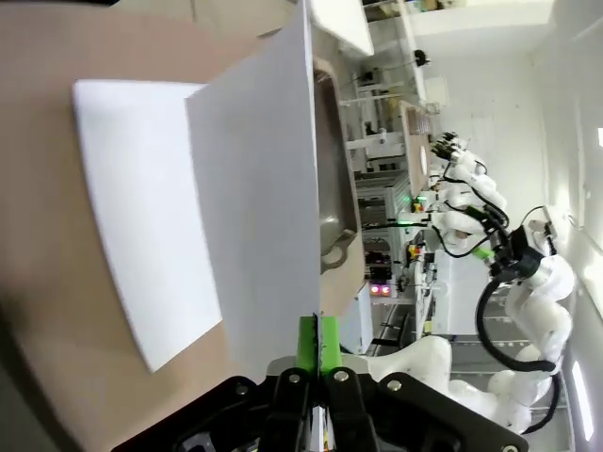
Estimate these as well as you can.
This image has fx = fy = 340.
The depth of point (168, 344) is 334 mm.
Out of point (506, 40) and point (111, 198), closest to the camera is point (111, 198).
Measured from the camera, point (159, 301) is 330 mm away.
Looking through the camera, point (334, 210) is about 736 mm away.
